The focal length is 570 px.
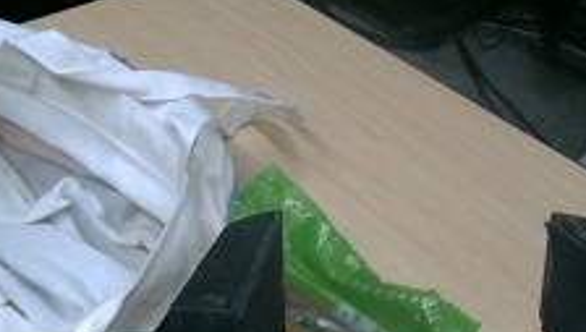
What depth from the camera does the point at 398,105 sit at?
0.53 metres

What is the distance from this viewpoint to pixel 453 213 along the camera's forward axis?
17.13 inches

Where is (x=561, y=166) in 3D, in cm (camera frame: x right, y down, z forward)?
(23.7, -0.1, 48.0)

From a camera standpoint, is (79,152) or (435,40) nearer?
(79,152)

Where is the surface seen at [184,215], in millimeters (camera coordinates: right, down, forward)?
(-52, 25, 287)

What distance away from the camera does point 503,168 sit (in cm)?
47.5

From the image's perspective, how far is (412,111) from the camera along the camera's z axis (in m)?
0.53

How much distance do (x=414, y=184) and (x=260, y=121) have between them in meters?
0.14

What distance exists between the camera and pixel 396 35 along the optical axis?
177.2cm

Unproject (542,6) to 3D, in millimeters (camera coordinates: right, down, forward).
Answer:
(702, -449, 1564)

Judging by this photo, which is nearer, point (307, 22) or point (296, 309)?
point (296, 309)

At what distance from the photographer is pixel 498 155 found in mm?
486

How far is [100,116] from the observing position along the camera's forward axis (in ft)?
1.29

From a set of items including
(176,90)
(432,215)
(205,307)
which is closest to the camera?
(205,307)

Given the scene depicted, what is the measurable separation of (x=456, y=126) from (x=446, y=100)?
0.04 m

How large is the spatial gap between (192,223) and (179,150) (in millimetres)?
66

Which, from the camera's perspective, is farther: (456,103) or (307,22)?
(307,22)

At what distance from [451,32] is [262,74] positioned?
137.9 cm

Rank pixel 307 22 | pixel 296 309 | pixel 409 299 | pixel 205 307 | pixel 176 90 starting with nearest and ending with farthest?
pixel 205 307
pixel 409 299
pixel 296 309
pixel 176 90
pixel 307 22

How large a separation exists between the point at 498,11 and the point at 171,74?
1743 millimetres

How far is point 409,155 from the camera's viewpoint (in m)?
0.48

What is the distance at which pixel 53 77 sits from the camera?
0.40 m

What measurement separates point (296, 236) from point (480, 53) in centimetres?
166.5
